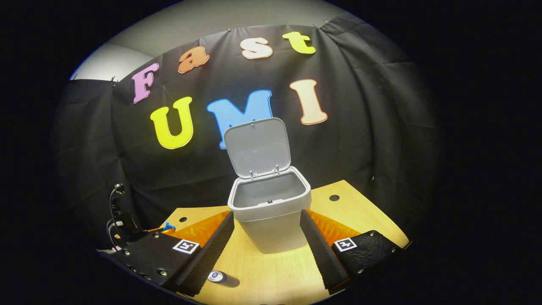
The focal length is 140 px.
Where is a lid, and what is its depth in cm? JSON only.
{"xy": [255, 139], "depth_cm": 40.7}
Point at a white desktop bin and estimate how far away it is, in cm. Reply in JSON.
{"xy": [269, 194], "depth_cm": 46.6}
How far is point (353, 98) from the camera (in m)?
0.652
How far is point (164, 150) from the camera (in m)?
0.677
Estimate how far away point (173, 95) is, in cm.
61.2
